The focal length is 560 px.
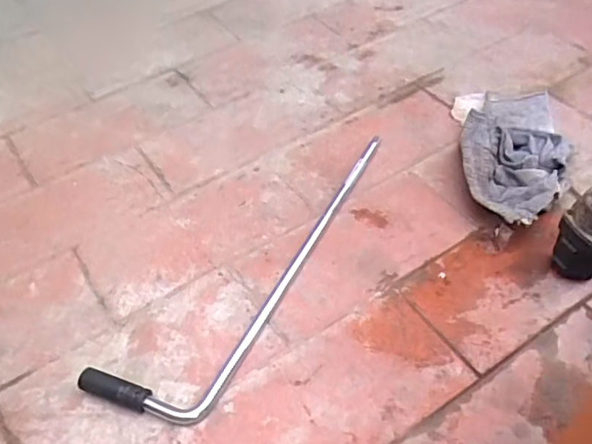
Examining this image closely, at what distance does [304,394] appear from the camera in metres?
0.594

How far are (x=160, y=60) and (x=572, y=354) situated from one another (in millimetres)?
817

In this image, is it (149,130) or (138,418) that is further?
(149,130)

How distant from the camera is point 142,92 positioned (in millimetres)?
974

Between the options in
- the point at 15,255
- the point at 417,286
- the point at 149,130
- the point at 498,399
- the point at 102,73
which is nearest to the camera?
the point at 498,399

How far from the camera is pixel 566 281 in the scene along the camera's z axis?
26.40 inches

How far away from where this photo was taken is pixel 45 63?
1.009 m

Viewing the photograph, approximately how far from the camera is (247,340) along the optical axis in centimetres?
64.2

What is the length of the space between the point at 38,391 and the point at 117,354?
9.0 centimetres

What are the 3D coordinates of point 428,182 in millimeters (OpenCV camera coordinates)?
(192, -58, 800)

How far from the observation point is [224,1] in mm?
1142

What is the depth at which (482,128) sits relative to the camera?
32.14 inches

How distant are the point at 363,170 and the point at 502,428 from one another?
0.396 metres

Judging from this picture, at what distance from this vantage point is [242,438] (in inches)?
22.27

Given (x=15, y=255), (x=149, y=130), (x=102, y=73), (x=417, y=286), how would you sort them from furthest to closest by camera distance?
(x=102, y=73) → (x=149, y=130) → (x=15, y=255) → (x=417, y=286)

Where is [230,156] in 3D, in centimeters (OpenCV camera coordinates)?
(-10.0, -9.9, 85.7)

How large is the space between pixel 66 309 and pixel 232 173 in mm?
293

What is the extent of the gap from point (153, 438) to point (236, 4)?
33.31 inches

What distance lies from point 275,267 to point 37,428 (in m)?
0.316

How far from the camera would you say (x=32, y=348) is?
2.158ft

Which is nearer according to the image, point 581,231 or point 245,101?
point 581,231

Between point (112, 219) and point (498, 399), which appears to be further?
point (112, 219)

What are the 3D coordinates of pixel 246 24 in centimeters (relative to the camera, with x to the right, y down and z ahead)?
(-9.3, -37.2, 106.6)
